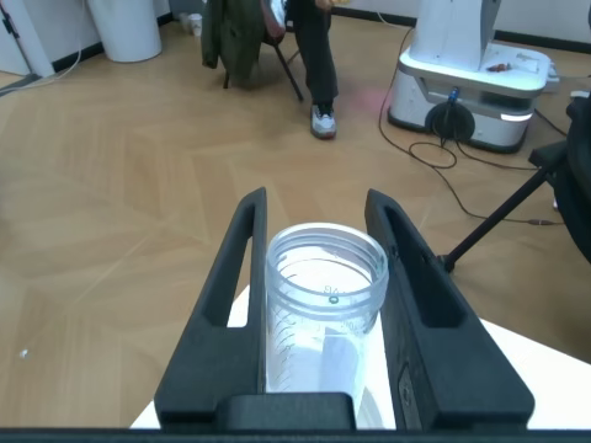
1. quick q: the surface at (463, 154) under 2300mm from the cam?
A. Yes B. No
A
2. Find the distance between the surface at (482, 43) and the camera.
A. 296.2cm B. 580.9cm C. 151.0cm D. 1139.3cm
C
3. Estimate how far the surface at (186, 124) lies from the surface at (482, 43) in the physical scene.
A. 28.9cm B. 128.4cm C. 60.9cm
B
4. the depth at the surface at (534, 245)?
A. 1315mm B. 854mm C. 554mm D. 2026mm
A
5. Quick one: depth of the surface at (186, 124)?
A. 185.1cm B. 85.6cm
A
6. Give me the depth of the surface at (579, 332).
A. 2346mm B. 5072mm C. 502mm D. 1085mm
D
